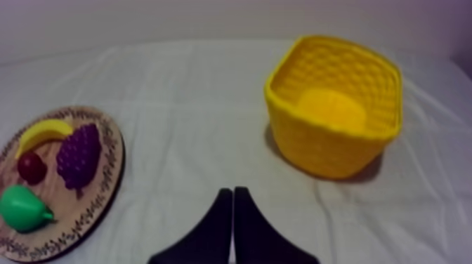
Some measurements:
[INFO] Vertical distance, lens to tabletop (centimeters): 31.0
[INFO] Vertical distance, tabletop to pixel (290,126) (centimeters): 8.0
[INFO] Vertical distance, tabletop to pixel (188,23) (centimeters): 4.1
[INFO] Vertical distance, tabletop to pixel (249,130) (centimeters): 0.0
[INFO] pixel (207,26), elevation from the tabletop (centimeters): 3.0
